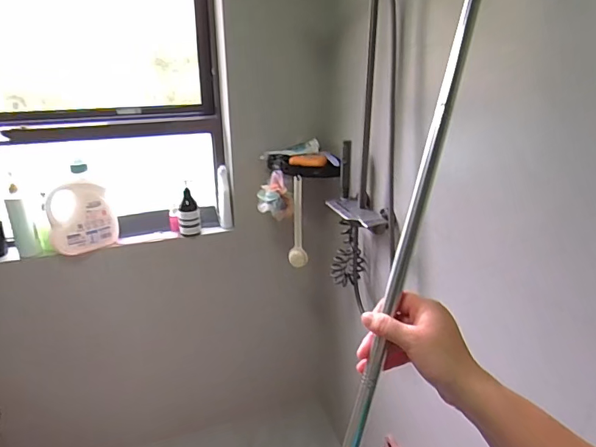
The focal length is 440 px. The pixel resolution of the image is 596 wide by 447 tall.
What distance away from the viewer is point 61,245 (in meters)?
1.394

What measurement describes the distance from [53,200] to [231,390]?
1.086 metres

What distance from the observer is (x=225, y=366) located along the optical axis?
1937 millimetres

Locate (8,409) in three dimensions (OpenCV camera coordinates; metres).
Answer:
(-1.038, 0.667, 1.560)

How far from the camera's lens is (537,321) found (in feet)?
2.830

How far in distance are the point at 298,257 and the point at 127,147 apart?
70.1cm

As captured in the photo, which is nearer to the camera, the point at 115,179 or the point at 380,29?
the point at 380,29

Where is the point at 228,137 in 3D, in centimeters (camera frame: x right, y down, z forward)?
(-25.0, -30.7, 156.0)

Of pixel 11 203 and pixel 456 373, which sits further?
pixel 11 203

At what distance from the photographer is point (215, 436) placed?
1869mm

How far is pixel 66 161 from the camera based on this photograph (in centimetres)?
138.0

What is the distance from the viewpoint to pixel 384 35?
3.602 feet

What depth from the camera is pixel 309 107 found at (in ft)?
5.152

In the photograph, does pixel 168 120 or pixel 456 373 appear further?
pixel 168 120

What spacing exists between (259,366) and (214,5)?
144.5cm

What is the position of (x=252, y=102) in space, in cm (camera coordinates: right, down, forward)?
(-16.9, -45.1, 161.6)

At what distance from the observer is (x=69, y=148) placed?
4.531 feet

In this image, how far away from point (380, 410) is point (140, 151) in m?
1.189

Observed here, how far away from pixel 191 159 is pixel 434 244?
93.2 cm

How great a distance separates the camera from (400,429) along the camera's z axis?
4.312 feet

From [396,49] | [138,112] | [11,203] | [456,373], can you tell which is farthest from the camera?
[138,112]

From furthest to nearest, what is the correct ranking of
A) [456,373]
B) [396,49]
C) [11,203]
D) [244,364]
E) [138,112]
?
[244,364]
[138,112]
[11,203]
[396,49]
[456,373]

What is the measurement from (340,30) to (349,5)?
3.06 inches
